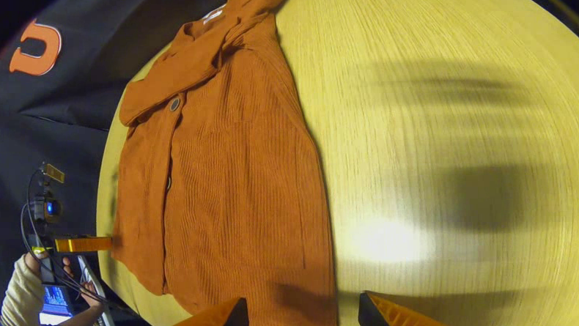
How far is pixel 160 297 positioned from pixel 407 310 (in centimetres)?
32.9

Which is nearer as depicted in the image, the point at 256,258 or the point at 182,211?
the point at 256,258

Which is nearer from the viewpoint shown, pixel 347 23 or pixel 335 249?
pixel 335 249

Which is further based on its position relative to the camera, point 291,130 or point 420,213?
point 291,130

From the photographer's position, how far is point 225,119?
24.6 cm

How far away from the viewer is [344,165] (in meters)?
0.16

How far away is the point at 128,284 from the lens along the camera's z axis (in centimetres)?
33.4

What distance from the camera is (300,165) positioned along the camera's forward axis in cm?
17.8

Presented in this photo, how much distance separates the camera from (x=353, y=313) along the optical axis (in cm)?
12.6

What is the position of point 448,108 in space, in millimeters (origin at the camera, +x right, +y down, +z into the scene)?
(107, -48, 132)

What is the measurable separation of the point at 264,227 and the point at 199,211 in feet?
0.28

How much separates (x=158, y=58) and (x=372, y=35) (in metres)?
0.56

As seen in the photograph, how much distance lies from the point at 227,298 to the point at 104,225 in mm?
545

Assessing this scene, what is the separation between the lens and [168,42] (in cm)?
54.3

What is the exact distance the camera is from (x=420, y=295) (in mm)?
108

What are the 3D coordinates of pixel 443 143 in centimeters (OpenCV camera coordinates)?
(9.9, -1.9, 13.0)

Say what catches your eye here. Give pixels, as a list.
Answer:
- lit screen [52,299]

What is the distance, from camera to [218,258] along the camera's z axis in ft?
0.64
